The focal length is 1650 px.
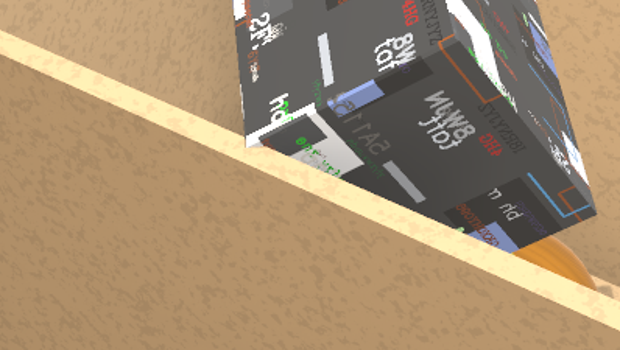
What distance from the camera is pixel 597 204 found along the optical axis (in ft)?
2.17

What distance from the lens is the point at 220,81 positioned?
717 mm

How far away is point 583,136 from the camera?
0.64 meters

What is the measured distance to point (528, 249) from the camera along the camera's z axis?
60.5 centimetres
